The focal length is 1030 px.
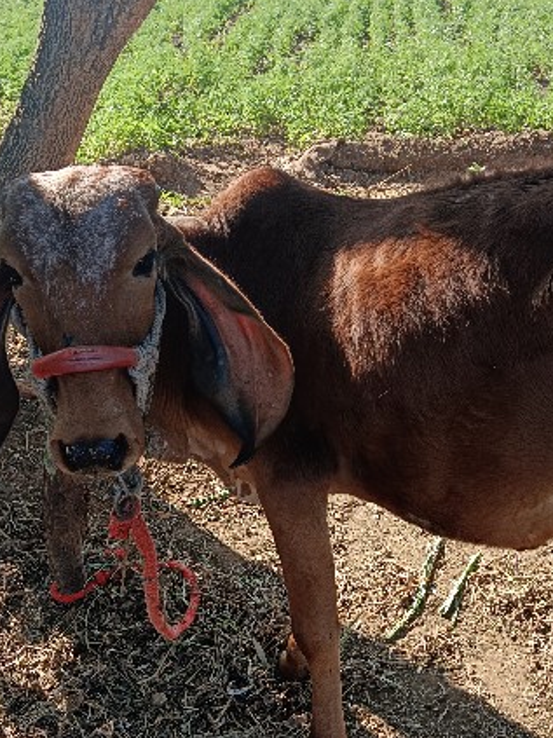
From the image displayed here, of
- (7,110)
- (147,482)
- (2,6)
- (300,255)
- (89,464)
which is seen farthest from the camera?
(2,6)

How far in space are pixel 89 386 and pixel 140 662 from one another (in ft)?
6.83

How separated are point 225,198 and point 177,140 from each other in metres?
9.41

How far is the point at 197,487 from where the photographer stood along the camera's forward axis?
6.27m

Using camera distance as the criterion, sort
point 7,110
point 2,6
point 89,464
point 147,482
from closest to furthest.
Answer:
point 89,464 < point 147,482 < point 7,110 < point 2,6

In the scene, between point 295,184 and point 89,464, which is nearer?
point 89,464

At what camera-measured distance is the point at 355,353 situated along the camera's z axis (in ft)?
12.5

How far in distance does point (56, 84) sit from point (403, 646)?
4.03m

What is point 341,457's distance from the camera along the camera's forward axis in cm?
400

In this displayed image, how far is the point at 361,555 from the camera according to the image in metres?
5.66

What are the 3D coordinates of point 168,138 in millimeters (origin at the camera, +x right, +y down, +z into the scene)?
(-1350, -2861, 13482)

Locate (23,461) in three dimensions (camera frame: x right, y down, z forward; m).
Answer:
(-1.51, 0.56, 6.19)

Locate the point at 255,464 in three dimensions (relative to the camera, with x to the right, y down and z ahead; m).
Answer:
(-0.08, 0.38, 4.02)

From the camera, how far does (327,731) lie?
413 cm

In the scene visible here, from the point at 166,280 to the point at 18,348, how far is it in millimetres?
3690

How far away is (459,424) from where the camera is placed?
3.59 meters

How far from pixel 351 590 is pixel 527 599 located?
93cm

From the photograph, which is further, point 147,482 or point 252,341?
point 147,482

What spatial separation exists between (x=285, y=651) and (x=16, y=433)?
2.42m

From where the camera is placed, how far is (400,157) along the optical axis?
484 inches

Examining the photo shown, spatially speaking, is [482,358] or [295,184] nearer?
[482,358]

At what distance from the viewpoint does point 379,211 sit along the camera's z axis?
426 cm

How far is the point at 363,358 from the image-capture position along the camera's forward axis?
12.4ft
